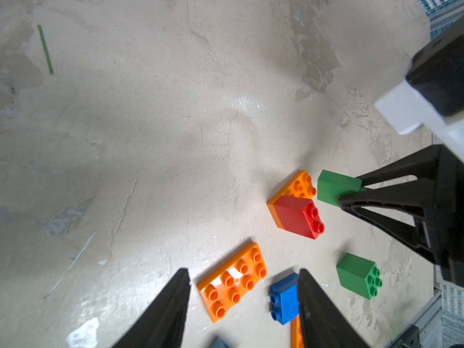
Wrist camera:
Q1. Estimate the camera's range to the orange brick @ (227,284).
Options: 9 cm | 16 cm | 5 cm | 3 cm
A1. 16 cm

Q2. The orange brick @ (227,284): how long?
Options: 8 cm | 12 cm | 6 cm
A2. 6 cm

Q3. i need the depth for the blue brick @ (283,297)
Options: 19 cm | 90 cm | 54 cm | 32 cm
A3. 19 cm

Q4. How wide should I open the fingers to get around the orange brick @ (227,284)?
Options: 3 cm | 5 cm
A4. 3 cm

Q5. Q: distance between the orange brick @ (227,284) and the blue brick @ (283,297)?
Options: 7 cm | 4 cm
A5. 7 cm

Q6. How far is the narrow green brick @ (357,270) from where the picture was taken?
Options: 13 cm | 25 cm
A6. 25 cm

